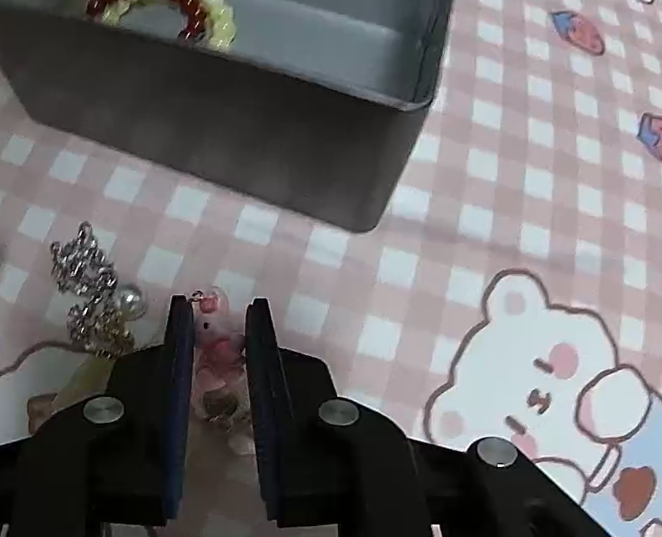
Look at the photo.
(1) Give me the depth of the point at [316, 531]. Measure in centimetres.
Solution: 13.8
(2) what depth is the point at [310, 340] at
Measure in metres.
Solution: 0.157
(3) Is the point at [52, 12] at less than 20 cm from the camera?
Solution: yes
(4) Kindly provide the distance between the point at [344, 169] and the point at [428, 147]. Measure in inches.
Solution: 2.3
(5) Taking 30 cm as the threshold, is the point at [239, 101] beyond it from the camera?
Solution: no
